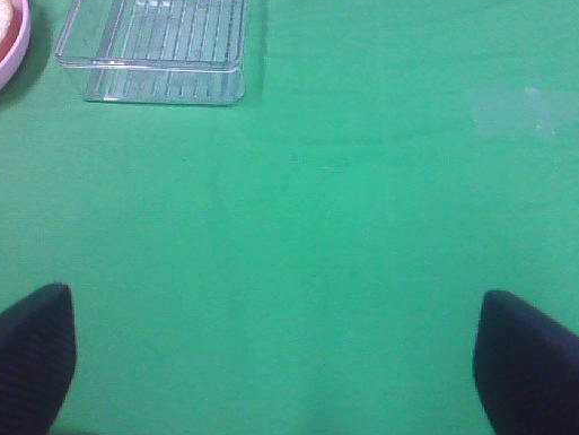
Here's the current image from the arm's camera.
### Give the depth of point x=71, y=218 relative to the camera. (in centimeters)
37.3 centimeters from the camera.

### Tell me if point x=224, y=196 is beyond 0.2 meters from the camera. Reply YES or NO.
YES

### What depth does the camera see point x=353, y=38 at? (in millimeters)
465 millimeters, roughly.

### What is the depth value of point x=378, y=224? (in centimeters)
Around 37.3 centimeters.

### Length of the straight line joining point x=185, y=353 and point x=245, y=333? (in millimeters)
Approximately 35 millimeters.

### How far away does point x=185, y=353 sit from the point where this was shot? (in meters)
Depth: 0.328 meters.

